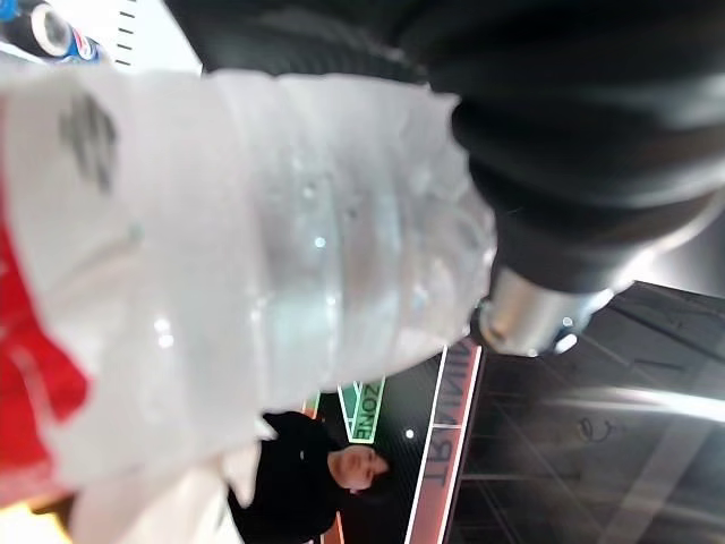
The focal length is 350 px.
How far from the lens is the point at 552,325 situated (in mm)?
114

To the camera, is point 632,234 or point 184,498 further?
point 184,498

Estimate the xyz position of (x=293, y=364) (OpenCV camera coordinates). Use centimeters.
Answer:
(-2.7, 2.6, 12.7)

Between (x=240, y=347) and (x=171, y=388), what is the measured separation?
2.4 cm

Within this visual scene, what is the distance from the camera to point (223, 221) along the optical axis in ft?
0.360

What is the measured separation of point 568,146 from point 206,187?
0.104 meters

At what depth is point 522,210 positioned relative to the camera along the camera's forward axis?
0.339 feet

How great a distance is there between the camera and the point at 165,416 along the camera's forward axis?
114mm

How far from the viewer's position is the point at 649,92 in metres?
0.075

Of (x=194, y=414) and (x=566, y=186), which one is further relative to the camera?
(x=194, y=414)

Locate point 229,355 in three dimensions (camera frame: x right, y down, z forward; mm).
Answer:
(-46, 21, 116)

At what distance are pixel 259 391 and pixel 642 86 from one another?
0.447 feet

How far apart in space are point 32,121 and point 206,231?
5.2 cm

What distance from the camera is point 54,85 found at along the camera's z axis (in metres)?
0.098

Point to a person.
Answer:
[330, 475]

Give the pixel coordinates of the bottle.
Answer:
(283, 260)

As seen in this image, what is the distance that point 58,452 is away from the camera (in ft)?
0.355

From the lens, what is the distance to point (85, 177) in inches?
3.98

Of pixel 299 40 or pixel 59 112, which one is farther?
pixel 299 40
